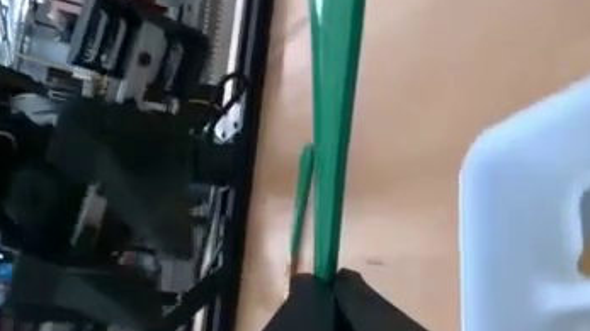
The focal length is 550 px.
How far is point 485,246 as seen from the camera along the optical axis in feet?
0.712

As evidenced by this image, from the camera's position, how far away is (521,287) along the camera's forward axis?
0.213m

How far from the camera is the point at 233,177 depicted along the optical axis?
65.7cm

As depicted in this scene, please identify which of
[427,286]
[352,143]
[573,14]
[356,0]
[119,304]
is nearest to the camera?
[356,0]

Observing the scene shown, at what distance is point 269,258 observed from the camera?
57.8 centimetres

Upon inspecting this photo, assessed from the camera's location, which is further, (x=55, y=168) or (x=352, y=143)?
(x=352, y=143)

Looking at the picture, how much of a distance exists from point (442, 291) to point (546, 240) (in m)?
0.098

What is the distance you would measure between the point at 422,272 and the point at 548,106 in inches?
6.27

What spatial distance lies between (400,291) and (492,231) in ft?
0.458

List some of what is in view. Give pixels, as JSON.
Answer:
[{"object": "green handle", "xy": [332, 263]}]

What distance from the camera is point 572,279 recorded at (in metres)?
0.214

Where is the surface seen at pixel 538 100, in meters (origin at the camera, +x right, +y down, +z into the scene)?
(0.116, -0.031, 0.270)

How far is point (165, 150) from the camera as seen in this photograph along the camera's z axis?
236 mm

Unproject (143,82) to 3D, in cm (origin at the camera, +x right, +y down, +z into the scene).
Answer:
(-6.6, -3.6, 24.4)

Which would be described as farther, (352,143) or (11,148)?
(352,143)

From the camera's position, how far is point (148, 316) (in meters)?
0.209

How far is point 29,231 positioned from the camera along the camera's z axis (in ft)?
0.776

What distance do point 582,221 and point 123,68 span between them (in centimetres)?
20.2
